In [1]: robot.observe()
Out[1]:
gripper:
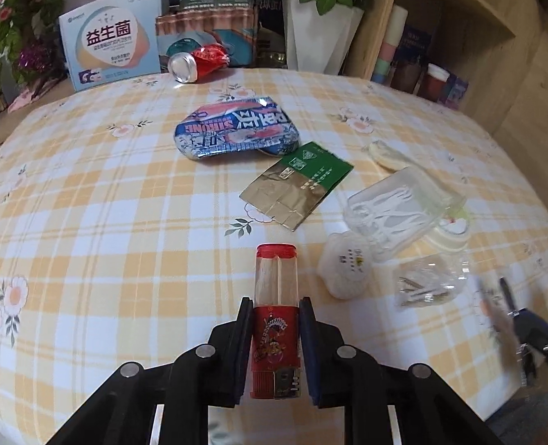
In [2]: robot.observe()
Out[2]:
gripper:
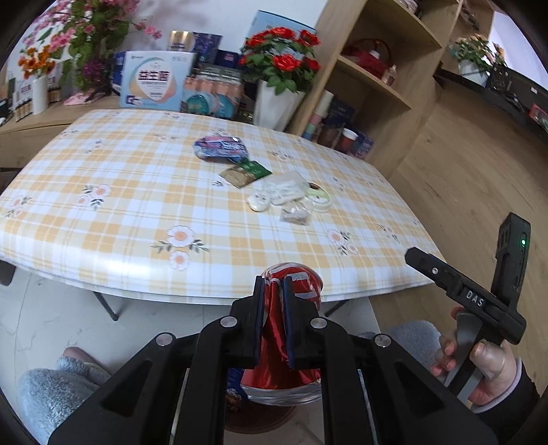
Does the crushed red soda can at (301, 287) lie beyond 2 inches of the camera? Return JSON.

{"estimate": true}

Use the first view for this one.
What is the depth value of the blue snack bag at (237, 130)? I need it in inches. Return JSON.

{"estimate_in": 9.0}

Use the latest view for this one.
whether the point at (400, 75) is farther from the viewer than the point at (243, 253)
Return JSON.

{"estimate": true}

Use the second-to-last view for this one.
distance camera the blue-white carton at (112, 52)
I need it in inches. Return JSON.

{"estimate_in": 15.4}

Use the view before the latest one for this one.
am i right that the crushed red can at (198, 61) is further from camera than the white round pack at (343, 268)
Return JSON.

{"estimate": true}

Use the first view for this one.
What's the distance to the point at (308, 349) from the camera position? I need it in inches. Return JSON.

{"estimate_in": 3.3}

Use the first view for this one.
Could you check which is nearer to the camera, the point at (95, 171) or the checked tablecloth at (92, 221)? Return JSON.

{"estimate": "checked tablecloth at (92, 221)"}

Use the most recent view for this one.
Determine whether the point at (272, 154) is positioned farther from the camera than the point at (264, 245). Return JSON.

{"estimate": true}

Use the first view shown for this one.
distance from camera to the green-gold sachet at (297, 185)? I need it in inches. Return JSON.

{"estimate_in": 8.3}

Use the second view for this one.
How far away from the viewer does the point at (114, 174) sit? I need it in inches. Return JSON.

{"estimate_in": 11.4}

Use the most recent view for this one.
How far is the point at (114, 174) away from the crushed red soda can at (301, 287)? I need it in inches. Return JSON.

{"estimate_in": 14.4}

